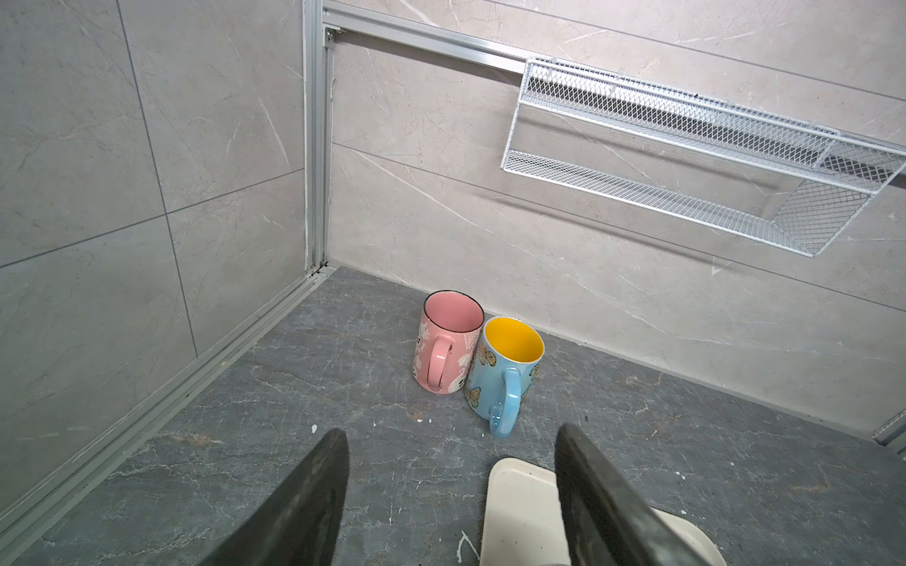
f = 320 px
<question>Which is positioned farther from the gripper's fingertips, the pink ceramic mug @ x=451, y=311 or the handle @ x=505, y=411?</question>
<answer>The pink ceramic mug.</answer>
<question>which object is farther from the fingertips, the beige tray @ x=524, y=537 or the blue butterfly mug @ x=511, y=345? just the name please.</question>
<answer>The blue butterfly mug.</answer>
